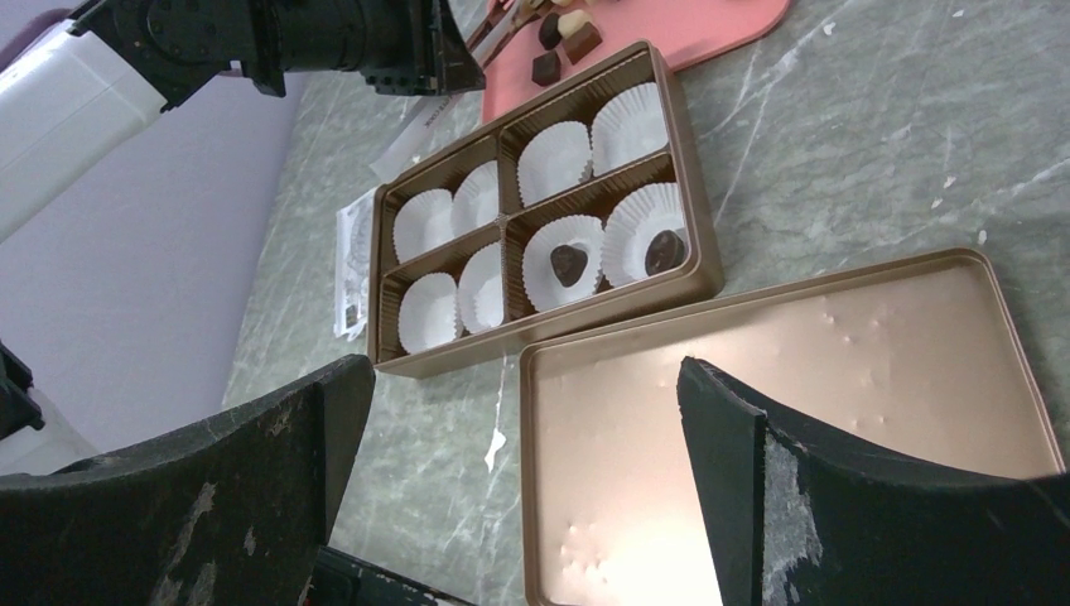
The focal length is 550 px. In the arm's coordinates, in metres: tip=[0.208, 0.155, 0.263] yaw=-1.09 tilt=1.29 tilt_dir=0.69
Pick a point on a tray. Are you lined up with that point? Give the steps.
Tray: at (573, 101)
Spot straight below the gripper: (776, 442)
Offset right in the image: about -0.118 m
Offset up in the image: about 0.289 m
Image right, in the arm's axes = (cos(yaw), sin(yaw)) = (cos(-1.09), sin(-1.09)) = (0.462, -0.887)
Image up, in the arm's axes = (-sin(yaw), cos(yaw)) = (0.887, 0.462)
Move = offset right * image right + offset up * image up = -0.118 * (0.462, -0.887) + 0.289 * (0.887, 0.462) = (0.202, 0.238) m
Goal = tip + move = (0.208, 0.155) + (0.202, 0.238) = (0.410, 0.393) m
Distance to move = sqrt(0.202^2 + 0.238^2) = 0.312 m
Lined up (within 0.02 m)? 0.312 >= 0.02, so no
